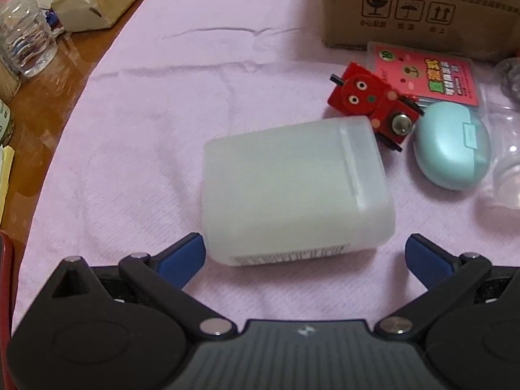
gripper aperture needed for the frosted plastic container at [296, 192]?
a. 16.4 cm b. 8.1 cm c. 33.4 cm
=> b
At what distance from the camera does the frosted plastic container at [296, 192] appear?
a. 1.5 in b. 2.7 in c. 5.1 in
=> c
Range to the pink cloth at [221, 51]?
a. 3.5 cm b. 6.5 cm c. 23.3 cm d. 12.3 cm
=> c
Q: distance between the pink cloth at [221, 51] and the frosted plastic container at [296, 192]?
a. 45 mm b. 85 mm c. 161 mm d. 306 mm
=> c
